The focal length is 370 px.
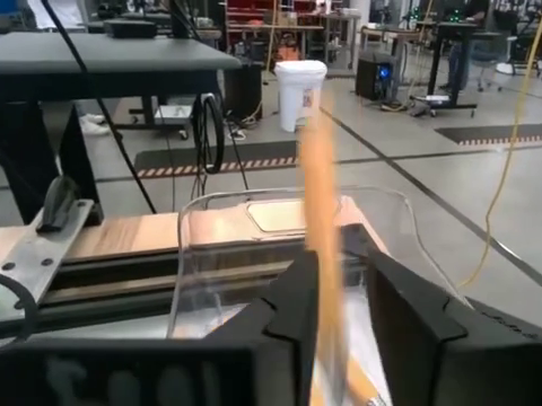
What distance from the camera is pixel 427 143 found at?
3.10m

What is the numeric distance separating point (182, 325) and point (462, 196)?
92.86 inches

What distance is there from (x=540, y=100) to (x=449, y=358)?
586.8 centimetres

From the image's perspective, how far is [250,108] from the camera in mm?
3516

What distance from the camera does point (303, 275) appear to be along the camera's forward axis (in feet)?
0.28

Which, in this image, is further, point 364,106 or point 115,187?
point 364,106

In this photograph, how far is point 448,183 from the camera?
2437mm

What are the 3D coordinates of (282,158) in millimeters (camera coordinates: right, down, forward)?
(95, -333, 2738)

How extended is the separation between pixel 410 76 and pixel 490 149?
189.5 cm

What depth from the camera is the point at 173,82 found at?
2.146ft

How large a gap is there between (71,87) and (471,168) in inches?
108.33

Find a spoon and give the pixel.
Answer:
(318,214)

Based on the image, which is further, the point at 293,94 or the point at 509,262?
the point at 293,94

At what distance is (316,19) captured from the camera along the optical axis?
14.961 feet

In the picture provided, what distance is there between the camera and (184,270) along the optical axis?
0.34 meters

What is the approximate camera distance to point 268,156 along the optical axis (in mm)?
2782

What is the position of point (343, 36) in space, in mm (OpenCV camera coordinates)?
(949, -2160, 4658)

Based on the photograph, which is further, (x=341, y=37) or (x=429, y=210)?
(x=341, y=37)
